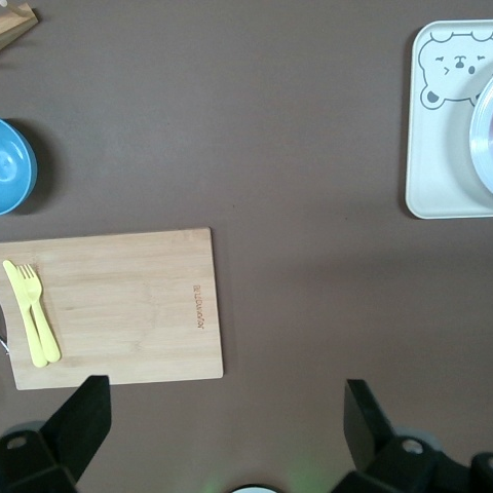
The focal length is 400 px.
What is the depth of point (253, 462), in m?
0.68
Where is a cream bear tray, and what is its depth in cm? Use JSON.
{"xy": [458, 55], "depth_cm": 54.4}
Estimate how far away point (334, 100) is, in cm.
55.6
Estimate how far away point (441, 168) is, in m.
0.57
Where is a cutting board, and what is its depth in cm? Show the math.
Location: (129, 300)
Edge pixels: (5, 317), (216, 302)
Span in pixels = √((216 - 5)² + (317 - 302)²) = 212 px
Actual span ≈ 32.4 cm
Distance = focal length × actual span / span in pixels = 400 × 32.4 / 212 = 61.1 cm
